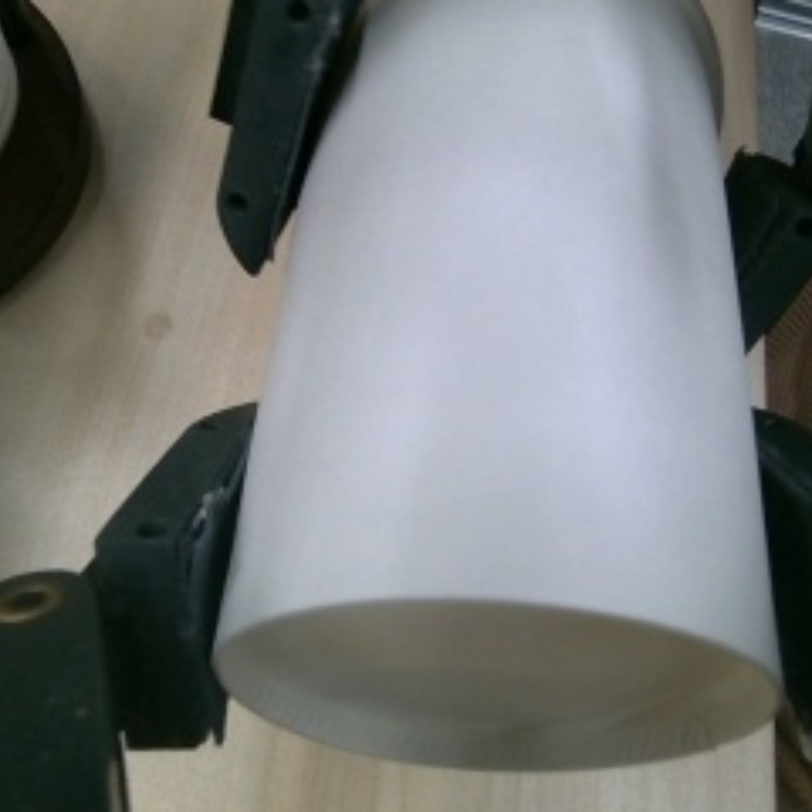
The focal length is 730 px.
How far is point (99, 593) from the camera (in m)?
0.07
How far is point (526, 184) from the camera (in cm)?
6.7
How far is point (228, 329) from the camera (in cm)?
16.7
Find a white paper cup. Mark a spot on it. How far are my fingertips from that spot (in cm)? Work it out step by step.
Where the fingertips would meet: pixel (483, 448), depth ≈ 11.2 cm
White paper cup: pixel (499, 614), depth ≈ 5.4 cm
Forward = object depth - fingertip depth = 5.4 - 11.2 = -5.8 cm
Right of the fingertips ≈ -0.4 cm
Down from the fingertips ≈ 0.9 cm
Straight-line distance = sqrt(forward^2 + right^2 + down^2) = sqrt((-5.8)^2 + (-0.4)^2 + 0.9^2) = 5.9 cm
